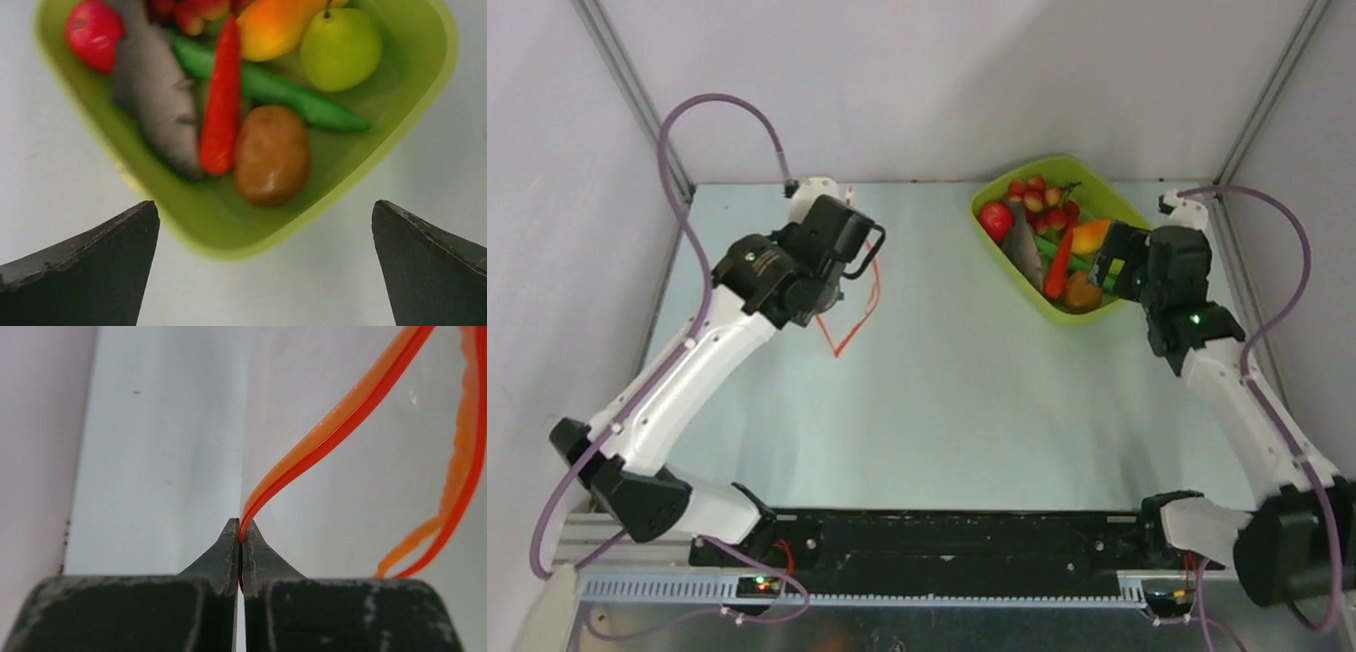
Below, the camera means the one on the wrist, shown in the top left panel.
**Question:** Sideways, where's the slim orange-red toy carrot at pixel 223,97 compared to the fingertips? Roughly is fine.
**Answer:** left by 4 cm

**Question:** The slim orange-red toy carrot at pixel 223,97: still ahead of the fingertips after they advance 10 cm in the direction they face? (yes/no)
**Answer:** yes

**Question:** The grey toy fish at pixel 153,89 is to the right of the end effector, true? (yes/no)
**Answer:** no

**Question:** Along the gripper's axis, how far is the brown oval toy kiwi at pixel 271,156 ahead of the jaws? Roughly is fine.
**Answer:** 12 cm

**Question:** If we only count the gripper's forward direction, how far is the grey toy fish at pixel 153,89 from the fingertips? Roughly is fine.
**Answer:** 20 cm

